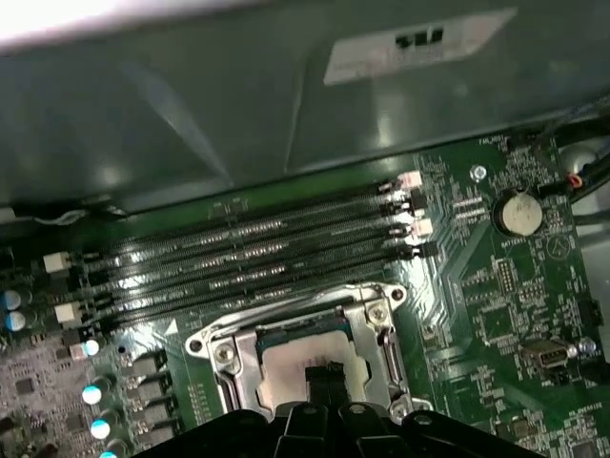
Question: What's the camera depth reading for the coin battery located at 519,216 (millimetres)? Say it as you would aloud.
Answer: one hundred seventy-five millimetres

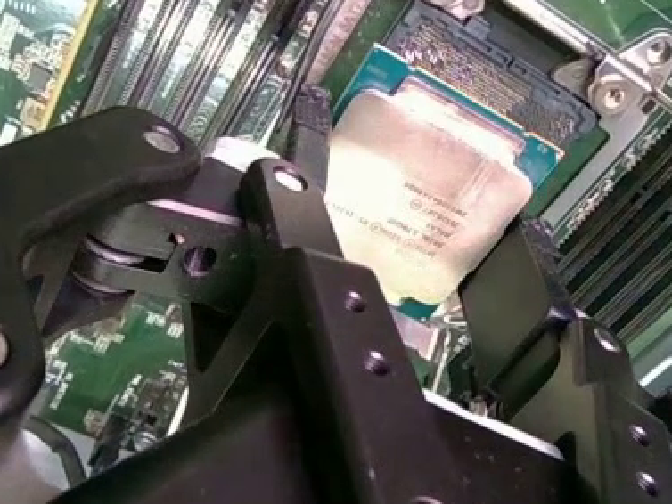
Question: What's the camera depth reading for the socket located at 457,38 (millimetres)? Say it as you would aloud.
Answer: one hundred fifty-one millimetres

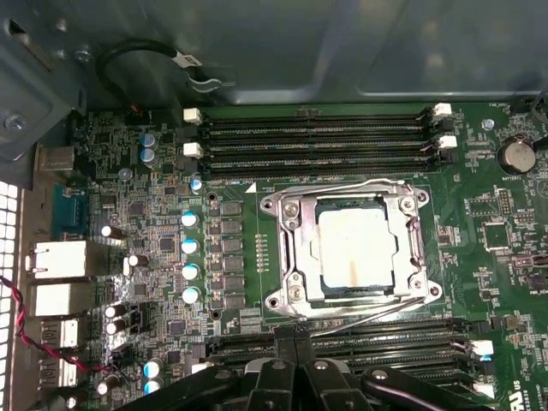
Question: What's the camera depth reading for the cpu located at 354,247 (millimetres)? Say it as you would aloud.
Answer: one hundred ninety millimetres

